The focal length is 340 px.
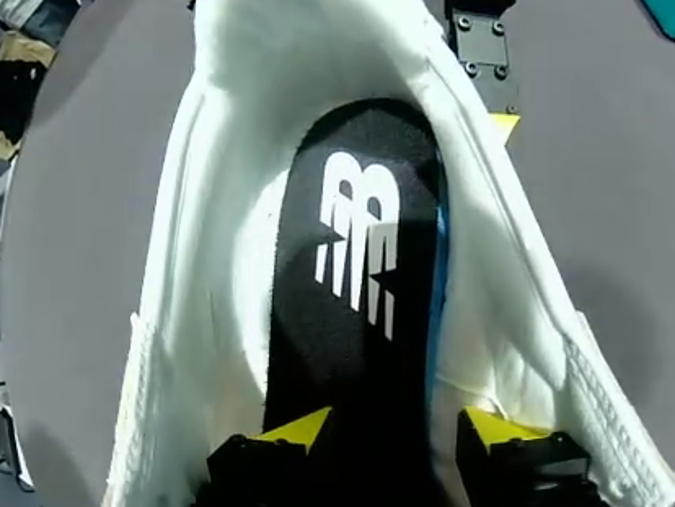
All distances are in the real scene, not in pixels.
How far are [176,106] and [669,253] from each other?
0.299m

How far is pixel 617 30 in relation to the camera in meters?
0.145

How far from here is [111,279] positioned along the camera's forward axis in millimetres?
179

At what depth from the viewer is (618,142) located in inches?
5.31

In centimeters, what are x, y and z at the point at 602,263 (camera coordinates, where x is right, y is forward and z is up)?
(12.3, 12.8, -0.2)

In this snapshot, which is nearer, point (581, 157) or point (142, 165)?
point (581, 157)

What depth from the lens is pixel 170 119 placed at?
18.9cm

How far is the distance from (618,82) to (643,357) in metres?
0.164

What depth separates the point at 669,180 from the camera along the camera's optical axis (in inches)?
4.91

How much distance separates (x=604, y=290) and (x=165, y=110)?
27.0 cm

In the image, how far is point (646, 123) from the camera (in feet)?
0.435

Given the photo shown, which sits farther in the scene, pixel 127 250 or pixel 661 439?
pixel 127 250

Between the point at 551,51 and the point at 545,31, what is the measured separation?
0.018m

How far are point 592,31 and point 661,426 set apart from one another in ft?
0.821

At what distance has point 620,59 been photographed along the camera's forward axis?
14.2 centimetres

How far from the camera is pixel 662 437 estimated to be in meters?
0.101

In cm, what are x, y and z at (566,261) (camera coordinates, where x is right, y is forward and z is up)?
(10.3, 13.2, -0.2)

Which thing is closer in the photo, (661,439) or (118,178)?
(661,439)

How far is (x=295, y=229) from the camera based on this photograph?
0.123m

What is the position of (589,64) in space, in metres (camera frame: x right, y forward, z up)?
(0.143, 0.145, 0.122)

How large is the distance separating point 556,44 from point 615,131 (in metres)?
0.066
